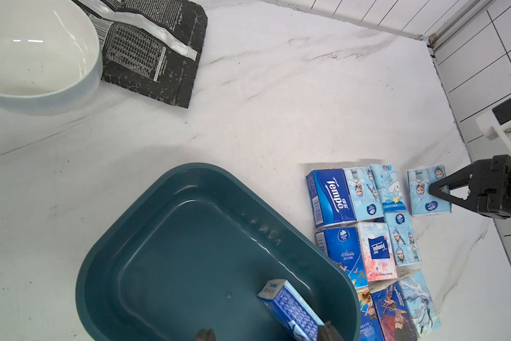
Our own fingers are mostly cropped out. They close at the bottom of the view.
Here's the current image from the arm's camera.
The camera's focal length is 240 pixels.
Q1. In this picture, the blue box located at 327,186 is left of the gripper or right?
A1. right

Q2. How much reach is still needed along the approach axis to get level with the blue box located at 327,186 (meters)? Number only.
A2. 0.233

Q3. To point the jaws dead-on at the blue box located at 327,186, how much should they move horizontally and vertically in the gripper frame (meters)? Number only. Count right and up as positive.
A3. (0.091, -0.041)

